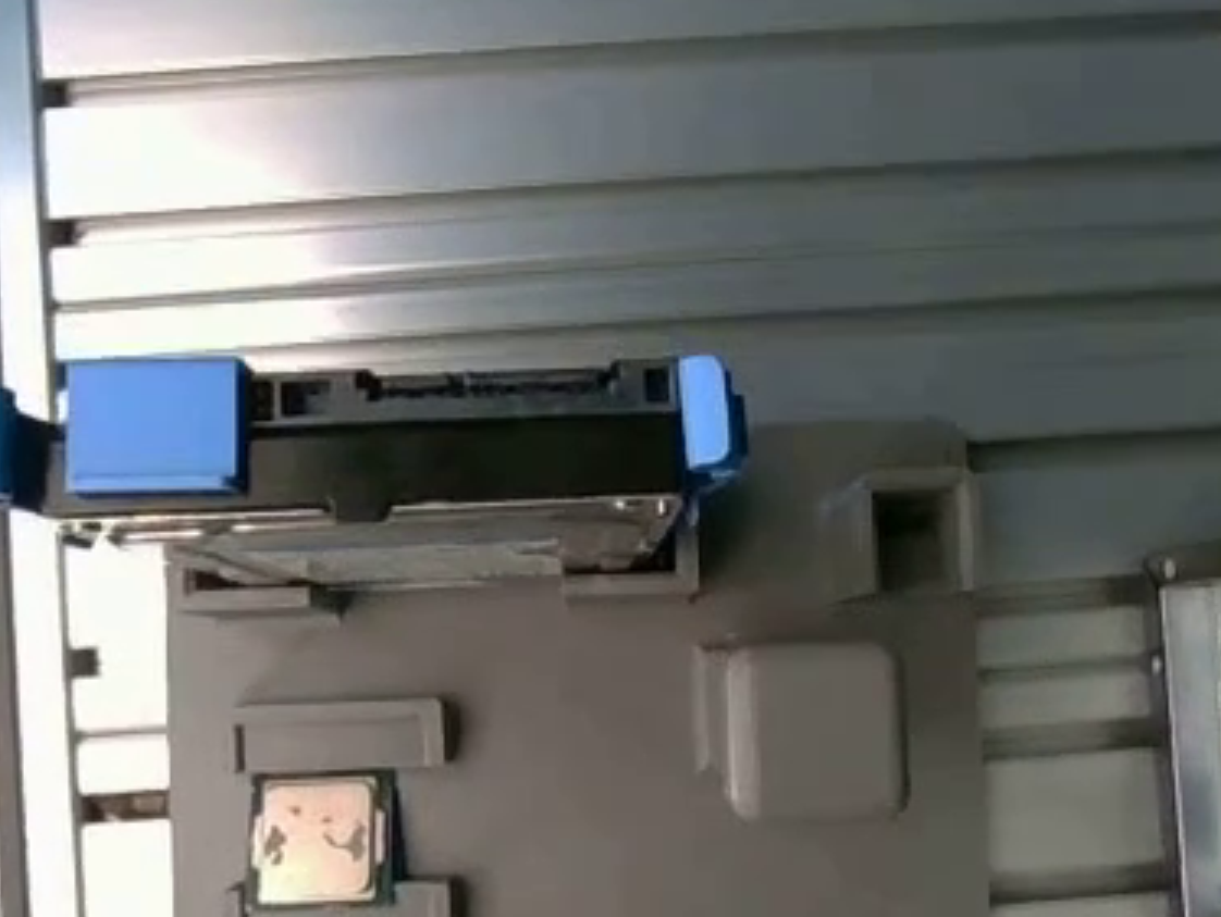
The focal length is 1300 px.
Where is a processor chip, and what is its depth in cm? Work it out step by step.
Position in the image: (318, 846)
Opposite edges: (253, 841), (386, 841)
Size in pixels = 386 - 253 = 133 px
True size ≈ 3.5 cm
Depth = focal length * true size / size in pixels = 1300 * 3.5 / 133 = 34.2 cm
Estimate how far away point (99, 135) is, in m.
0.36
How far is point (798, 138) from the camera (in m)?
0.36
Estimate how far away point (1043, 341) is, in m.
0.36
